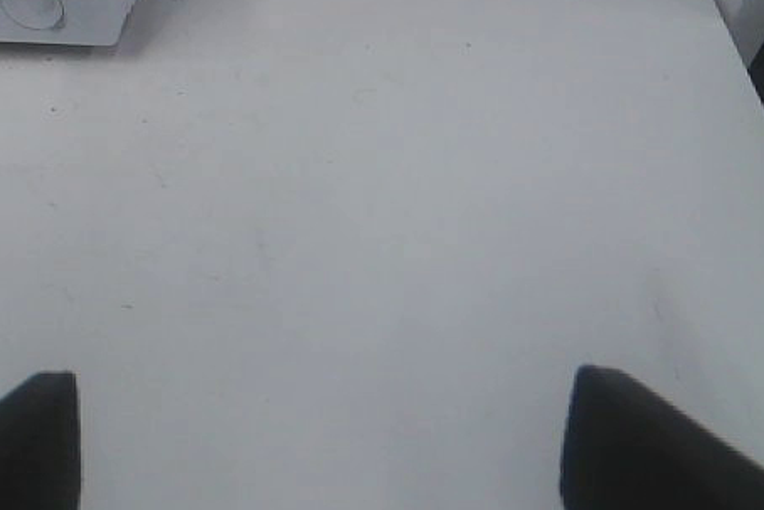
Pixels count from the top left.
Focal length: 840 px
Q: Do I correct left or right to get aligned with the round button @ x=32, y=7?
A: left
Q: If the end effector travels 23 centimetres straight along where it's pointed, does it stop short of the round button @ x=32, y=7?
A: Yes.
